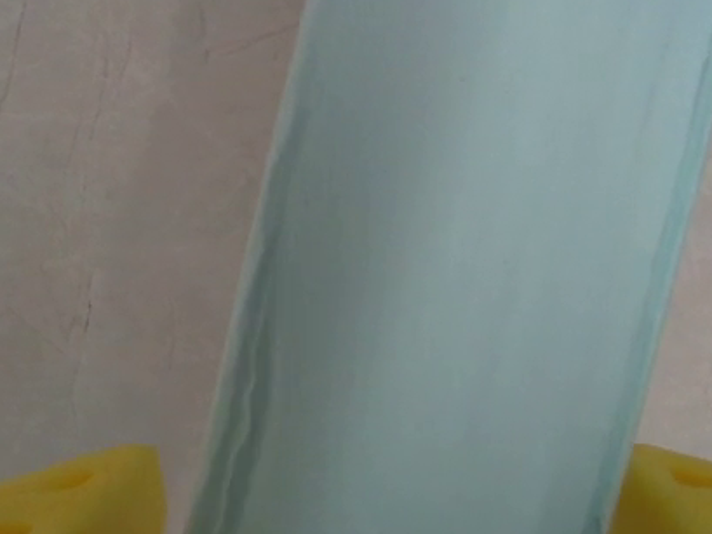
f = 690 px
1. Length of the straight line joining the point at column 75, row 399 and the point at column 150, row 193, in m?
0.062 metres
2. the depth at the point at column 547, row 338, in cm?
6.6 centimetres
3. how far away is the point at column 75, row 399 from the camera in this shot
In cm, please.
19.6 centimetres
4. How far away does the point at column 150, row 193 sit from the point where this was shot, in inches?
7.4 inches
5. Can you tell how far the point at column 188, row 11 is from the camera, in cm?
18.2 centimetres
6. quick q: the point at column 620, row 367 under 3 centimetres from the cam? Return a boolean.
false
